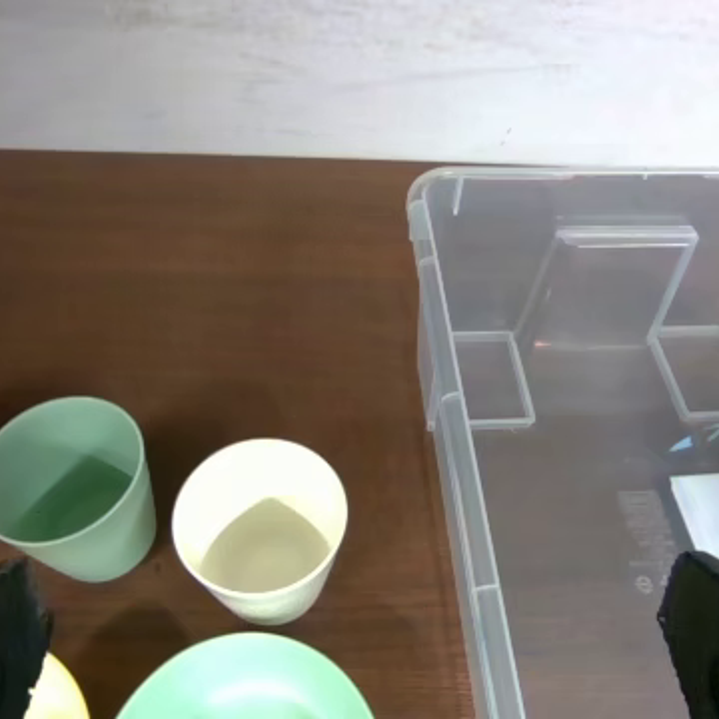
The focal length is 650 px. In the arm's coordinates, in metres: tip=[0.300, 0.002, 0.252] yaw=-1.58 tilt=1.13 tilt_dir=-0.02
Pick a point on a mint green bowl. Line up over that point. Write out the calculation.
Mint green bowl: pixel (250, 676)
Going straight down, the gripper lands: below the picture
Error right in the picture ≈ -0.042 m
Error up in the picture ≈ 0.041 m
Picture right, in the arm's axes = (cos(yaw), sin(yaw)) = (cos(-1.58), sin(-1.58)) = (-0.009, -1.000)
Picture up, in the arm's axes = (-sin(yaw), cos(yaw)) = (1.000, -0.009)
Move = error right × picture right + error up × picture up = -0.042 × (-0.009, -1.000) + 0.041 × (1.000, -0.009) = (0.041, 0.042) m
New position = tip + move = (0.300, 0.002) + (0.041, 0.042) = (0.341, 0.044) m
Distance to move = √(0.041² + 0.042²) = 0.059 m
Already lined up (within 0.02 m)? 0.059 ≥ 0.02, so no
